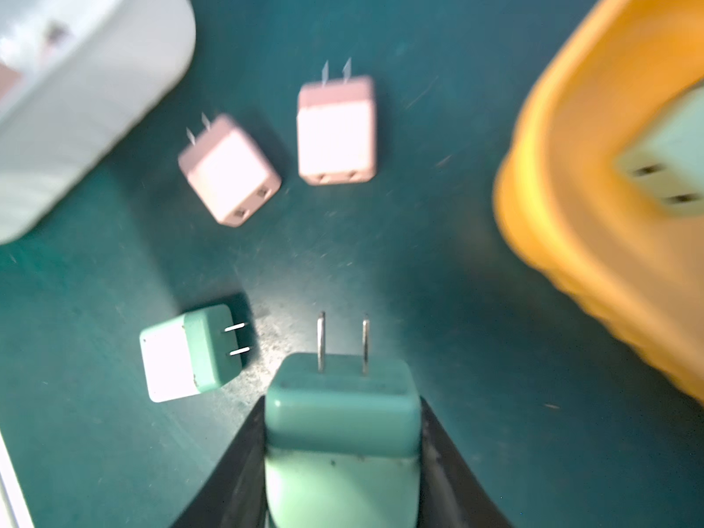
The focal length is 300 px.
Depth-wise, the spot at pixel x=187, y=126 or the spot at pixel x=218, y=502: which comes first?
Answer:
The spot at pixel x=218, y=502.
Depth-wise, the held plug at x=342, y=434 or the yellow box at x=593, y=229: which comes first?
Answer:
The held plug.
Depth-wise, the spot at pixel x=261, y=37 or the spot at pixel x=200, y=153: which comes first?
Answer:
The spot at pixel x=200, y=153.
